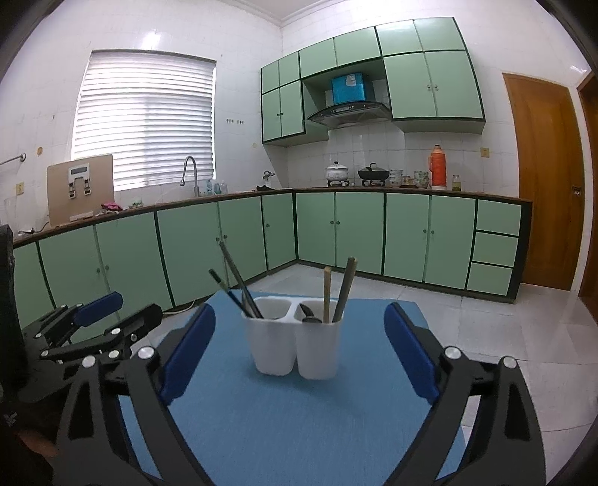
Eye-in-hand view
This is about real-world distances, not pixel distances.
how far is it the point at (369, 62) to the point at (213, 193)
194.6 cm
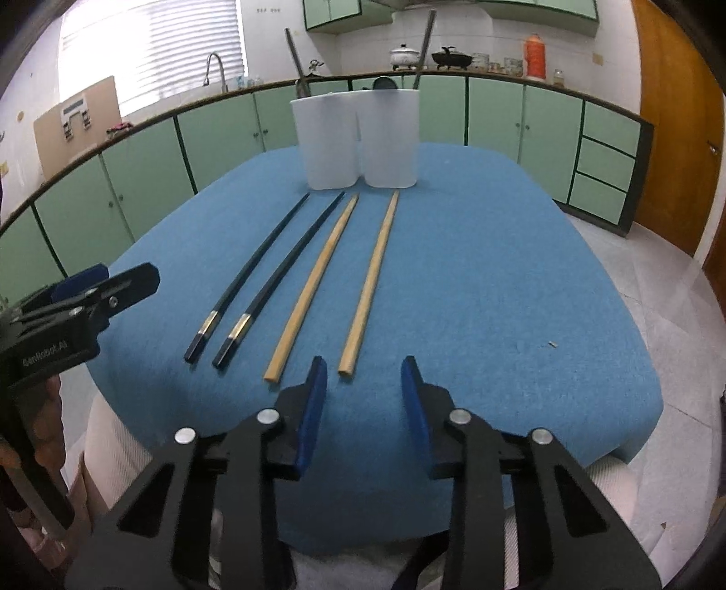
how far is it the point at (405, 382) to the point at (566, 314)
12.9 cm
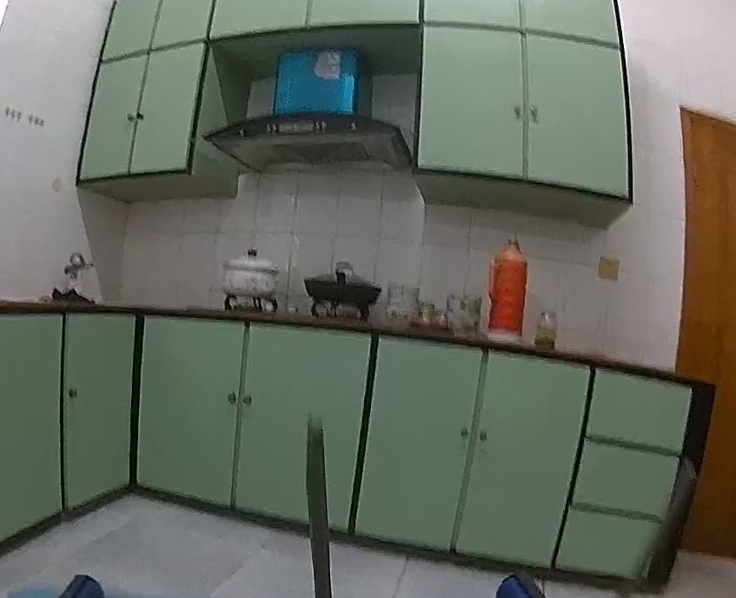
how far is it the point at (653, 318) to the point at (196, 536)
202.5 cm
